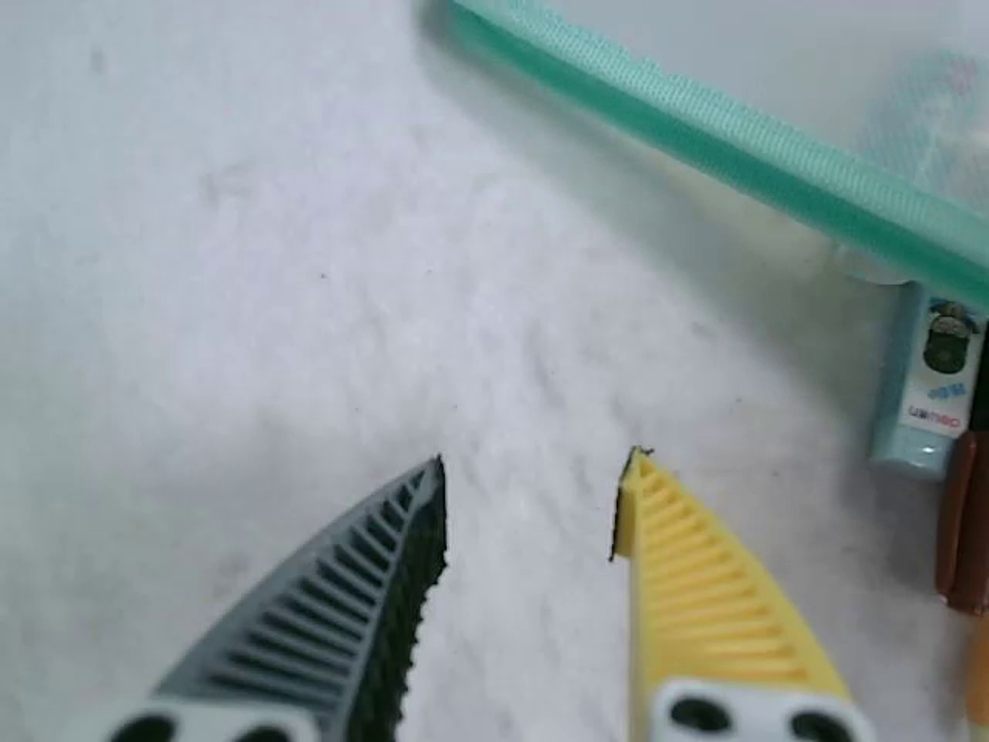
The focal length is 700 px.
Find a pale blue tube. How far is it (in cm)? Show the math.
Pixel: (932, 379)
Opposite edges: (911, 465), (945, 299)
Apparent size = sqrt((945 - 911)**2 + (465 - 299)**2) = 169 px
Actual size ~ 4.3 cm
Distance from the camera = focal length * actual size / apparent size = 700 * 4.3 / 169 = 17.8 cm
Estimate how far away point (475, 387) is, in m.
0.19
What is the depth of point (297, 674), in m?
0.08
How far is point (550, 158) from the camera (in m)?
0.20
